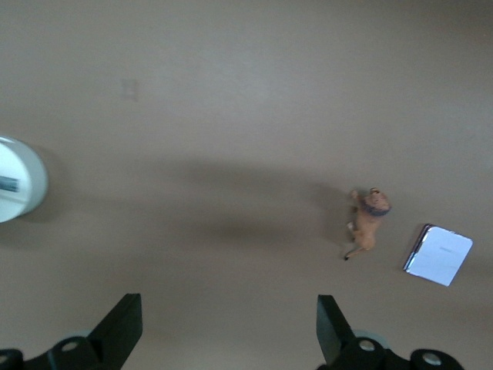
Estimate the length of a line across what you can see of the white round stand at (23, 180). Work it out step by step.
Actual span ≈ 9.7 cm
Edge pixels: (23, 143), (23, 213)
Span in the image = 213 - 143 = 70 px
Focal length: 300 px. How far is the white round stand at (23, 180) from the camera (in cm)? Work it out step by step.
Distance from the camera = focal length × actual span / span in the image = 300 × 9.7 / 70 = 41.6 cm
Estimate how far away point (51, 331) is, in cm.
48.5
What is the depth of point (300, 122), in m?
0.426
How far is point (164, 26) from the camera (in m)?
0.393
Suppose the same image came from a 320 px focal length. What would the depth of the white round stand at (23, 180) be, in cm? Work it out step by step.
Distance from the camera = focal length × actual span / span in the image = 320 × 9.7 / 70 = 44.3 cm
